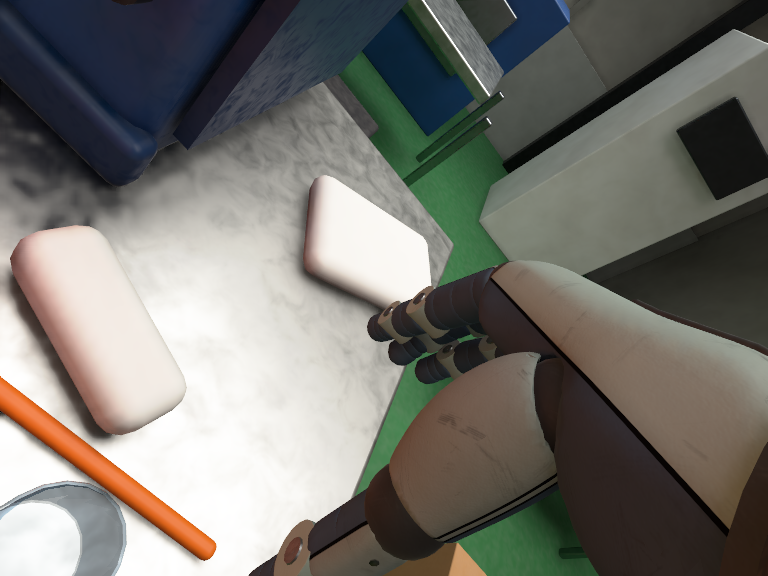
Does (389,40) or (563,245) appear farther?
(563,245)

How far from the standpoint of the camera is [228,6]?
50.8cm

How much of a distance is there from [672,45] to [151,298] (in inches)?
202.18

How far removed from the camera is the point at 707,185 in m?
3.09

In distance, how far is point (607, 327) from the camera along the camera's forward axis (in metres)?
0.07

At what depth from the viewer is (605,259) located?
12.098 ft

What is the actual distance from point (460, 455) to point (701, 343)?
4.1 centimetres

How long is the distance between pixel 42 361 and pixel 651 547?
64.0 centimetres

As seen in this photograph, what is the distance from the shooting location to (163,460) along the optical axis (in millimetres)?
572

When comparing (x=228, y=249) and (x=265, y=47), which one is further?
(x=228, y=249)

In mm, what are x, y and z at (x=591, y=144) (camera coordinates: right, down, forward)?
(1573, -1088, 3406)

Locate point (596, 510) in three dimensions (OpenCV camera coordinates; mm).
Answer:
(29, 31, 62)

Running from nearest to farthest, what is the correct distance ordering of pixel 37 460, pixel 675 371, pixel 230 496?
pixel 675 371
pixel 37 460
pixel 230 496

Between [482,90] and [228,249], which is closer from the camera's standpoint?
[228,249]

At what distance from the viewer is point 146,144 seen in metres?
0.63

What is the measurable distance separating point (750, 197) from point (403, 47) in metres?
2.72

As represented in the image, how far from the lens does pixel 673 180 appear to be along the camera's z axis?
10.491 feet

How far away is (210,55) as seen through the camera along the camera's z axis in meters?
0.57

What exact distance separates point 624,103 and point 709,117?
858 mm

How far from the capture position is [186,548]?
539 millimetres

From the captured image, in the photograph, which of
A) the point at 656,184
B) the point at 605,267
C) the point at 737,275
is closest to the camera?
the point at 656,184

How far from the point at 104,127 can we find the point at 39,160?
0.345 ft

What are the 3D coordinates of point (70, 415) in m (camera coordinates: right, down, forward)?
(-0.364, 0.148, 0.522)
